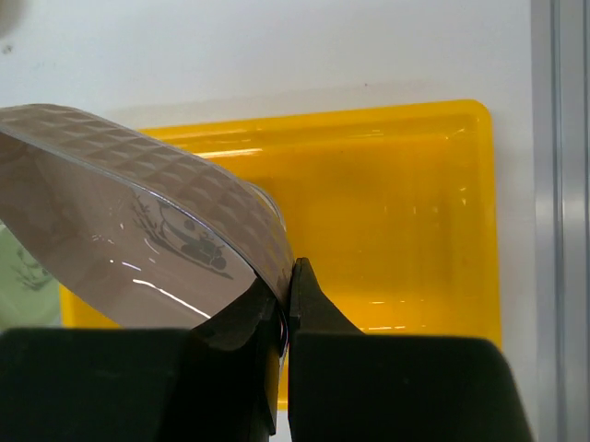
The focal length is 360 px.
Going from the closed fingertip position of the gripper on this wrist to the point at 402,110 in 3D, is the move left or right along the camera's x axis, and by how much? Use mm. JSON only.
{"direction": "right", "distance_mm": 87}

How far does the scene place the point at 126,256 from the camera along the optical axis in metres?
0.191

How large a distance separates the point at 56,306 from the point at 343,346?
44.6cm

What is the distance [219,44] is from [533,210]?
0.345 meters

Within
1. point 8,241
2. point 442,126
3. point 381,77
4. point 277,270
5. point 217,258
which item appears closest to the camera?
point 277,270

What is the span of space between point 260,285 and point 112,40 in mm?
373

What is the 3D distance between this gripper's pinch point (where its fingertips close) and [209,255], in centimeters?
5.1

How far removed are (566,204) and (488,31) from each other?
187mm

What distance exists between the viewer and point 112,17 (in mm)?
362

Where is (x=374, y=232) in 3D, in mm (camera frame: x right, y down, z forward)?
(69, 14, 351)

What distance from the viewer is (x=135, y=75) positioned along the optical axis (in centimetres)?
36.3

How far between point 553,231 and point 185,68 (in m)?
0.402

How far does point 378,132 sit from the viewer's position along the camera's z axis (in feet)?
1.093

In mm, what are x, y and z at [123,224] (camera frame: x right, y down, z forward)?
(-91, 3, 182)

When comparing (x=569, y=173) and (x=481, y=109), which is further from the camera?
(x=569, y=173)

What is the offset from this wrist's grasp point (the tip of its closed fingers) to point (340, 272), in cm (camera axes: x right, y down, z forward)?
(4.2, 3.3, 20.6)

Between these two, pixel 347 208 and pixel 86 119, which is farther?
pixel 347 208

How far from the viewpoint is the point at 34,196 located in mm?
162

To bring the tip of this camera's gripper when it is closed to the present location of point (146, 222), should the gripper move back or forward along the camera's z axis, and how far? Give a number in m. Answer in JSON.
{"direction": "forward", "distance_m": 0.031}

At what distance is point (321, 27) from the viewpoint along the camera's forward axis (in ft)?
1.141

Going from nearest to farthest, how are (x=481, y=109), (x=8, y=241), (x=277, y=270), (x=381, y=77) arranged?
1. (x=277, y=270)
2. (x=481, y=109)
3. (x=381, y=77)
4. (x=8, y=241)

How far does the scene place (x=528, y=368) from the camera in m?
0.351

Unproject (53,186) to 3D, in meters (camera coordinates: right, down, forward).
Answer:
(-0.116, -0.015, 0.166)

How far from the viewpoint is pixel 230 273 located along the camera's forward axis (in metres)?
0.179

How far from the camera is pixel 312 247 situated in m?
0.356

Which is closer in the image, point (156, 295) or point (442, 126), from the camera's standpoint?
point (156, 295)

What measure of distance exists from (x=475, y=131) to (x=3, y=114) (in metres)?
0.300
